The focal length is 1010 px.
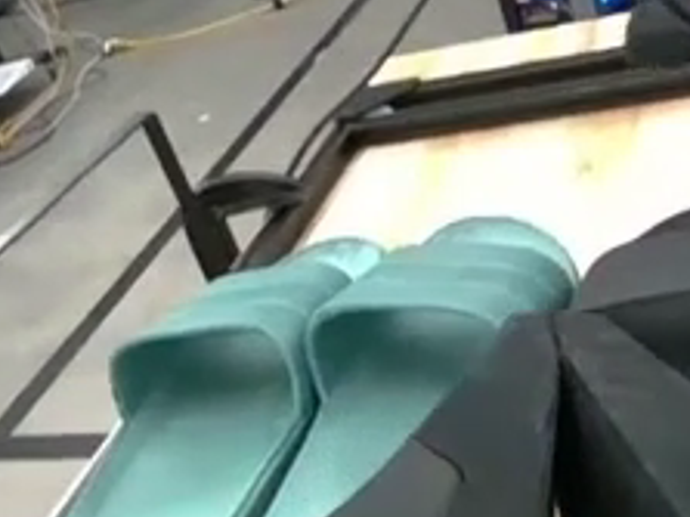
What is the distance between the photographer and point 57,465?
211.7 centimetres

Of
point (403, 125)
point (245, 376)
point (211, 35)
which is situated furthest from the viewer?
point (211, 35)

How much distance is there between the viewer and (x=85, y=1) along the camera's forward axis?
17.598ft

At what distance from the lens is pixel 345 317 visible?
43.8 centimetres

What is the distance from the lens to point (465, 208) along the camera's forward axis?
2.281ft

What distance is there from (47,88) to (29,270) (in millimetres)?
1682

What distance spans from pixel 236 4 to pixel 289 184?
13.548 ft

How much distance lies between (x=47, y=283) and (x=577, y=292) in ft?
8.70

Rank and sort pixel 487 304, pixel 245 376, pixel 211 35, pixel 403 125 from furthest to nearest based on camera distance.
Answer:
pixel 211 35, pixel 403 125, pixel 245 376, pixel 487 304

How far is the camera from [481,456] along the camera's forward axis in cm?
7.1

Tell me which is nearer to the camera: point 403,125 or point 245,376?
point 245,376

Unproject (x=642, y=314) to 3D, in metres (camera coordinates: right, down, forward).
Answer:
(0.126, 0.023, 0.416)

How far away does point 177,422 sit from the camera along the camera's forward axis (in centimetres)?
46.9

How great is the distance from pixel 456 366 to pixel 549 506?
1.202 ft

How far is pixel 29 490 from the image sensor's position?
207.9 centimetres

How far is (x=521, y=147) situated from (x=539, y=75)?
90 millimetres

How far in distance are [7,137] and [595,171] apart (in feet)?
12.09

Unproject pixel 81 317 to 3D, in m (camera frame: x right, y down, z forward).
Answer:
(-0.655, 0.143, 2.659)

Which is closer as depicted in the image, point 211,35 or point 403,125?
point 403,125

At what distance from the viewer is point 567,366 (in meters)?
0.09

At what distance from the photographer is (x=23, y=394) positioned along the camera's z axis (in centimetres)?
239.4

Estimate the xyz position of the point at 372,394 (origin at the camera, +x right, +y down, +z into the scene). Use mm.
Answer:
(13, 57, 434)
